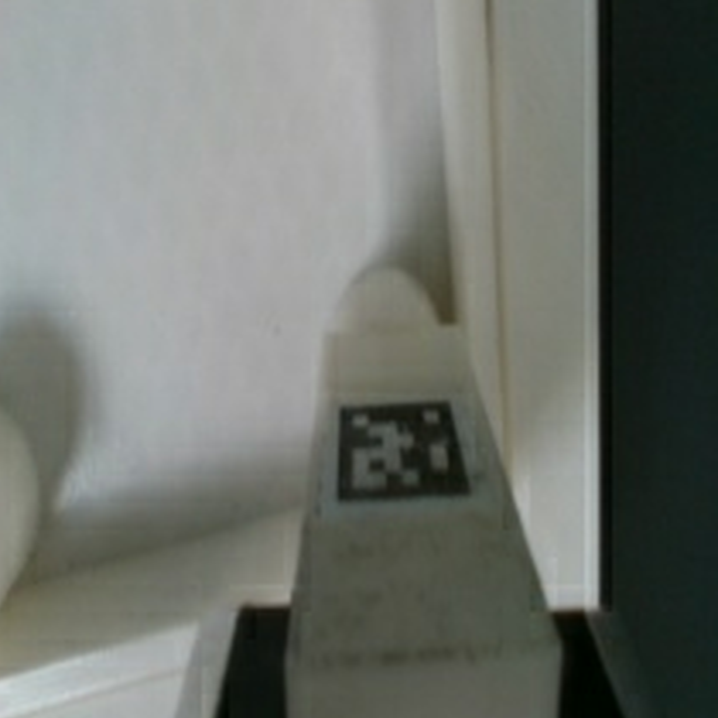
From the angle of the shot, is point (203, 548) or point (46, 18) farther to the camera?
point (203, 548)

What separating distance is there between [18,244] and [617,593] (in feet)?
0.583

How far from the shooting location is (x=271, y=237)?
141 millimetres

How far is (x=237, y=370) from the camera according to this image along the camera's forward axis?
0.148 meters

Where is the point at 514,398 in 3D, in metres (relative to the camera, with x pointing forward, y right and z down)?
(0.123, 0.036, 0.005)

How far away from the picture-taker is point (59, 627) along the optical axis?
146mm

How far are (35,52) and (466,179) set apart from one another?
104 millimetres

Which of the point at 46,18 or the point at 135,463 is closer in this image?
the point at 46,18

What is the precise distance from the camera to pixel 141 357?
147 mm

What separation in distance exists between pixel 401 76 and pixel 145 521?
100 mm

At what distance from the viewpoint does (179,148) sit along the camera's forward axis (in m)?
0.136

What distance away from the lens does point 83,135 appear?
135mm

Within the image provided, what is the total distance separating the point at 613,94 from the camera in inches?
5.38

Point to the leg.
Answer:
(401, 497)

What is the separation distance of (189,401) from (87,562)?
0.042m

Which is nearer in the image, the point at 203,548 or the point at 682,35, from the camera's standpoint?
the point at 682,35

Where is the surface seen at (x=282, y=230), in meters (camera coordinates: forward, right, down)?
(0.141, -0.020, -0.019)

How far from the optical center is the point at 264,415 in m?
0.151
